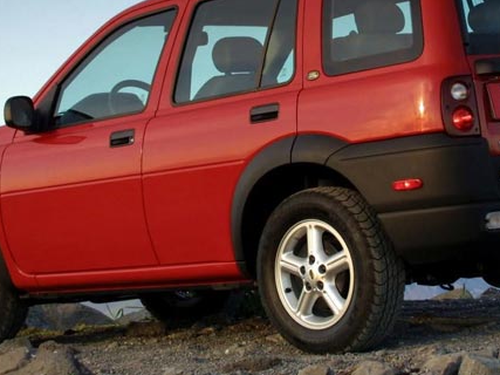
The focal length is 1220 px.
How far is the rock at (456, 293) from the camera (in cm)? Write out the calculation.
Edges: (433, 297), (472, 293)
Real span ~ 33.7 cm
Span in the image = sqrt((472 - 433)**2 + (297 - 293)**2) = 39 px
Depth = focal length * real span / span in the image = 1220 * 33.7 / 39 = 1054.2 cm
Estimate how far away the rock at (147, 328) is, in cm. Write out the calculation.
Edges: (128, 331), (166, 328)
Real span ~ 26.5 cm
Span in the image = sqrt((166 - 128)**2 + (331 - 328)**2) = 38 px
Depth = focal length * real span / span in the image = 1220 * 26.5 / 38 = 850.8 cm
